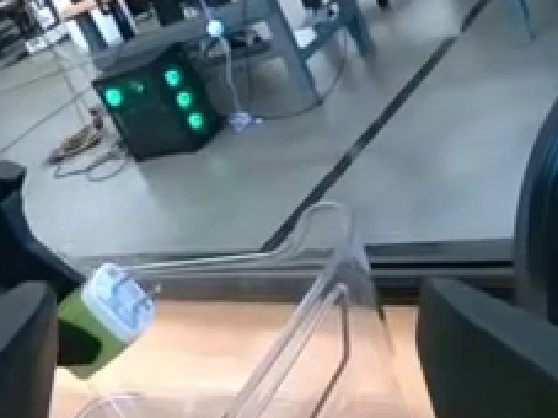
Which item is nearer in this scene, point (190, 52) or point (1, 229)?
point (1, 229)

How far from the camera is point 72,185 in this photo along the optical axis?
4.09 meters

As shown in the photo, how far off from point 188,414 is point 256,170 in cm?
274.8

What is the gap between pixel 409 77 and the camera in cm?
337.6

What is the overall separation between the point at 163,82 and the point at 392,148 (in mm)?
1238

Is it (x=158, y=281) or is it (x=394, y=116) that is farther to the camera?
(x=394, y=116)

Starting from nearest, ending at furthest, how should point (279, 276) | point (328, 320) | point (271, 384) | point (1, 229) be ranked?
point (271, 384)
point (328, 320)
point (1, 229)
point (279, 276)

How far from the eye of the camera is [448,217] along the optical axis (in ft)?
7.54

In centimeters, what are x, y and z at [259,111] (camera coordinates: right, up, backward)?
(-10.4, 45.5, -373.4)

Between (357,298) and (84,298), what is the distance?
0.12 meters

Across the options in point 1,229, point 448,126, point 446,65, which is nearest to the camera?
point 1,229

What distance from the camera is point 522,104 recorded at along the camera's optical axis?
2.72m

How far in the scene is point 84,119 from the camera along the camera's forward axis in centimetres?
481.9

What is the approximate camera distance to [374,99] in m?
3.32

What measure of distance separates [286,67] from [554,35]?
41.62 inches

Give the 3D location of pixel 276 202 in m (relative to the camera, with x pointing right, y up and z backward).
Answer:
(-0.019, 0.024, -2.851)

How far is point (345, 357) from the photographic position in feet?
1.02

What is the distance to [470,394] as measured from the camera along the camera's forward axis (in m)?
0.10

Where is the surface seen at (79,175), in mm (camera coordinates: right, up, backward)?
(-1087, 180, -4227)

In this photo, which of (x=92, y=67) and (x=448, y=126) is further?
(x=92, y=67)

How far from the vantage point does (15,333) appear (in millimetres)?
84

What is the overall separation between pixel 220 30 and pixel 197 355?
3.15 meters

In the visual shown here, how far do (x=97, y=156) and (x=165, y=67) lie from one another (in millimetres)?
1017
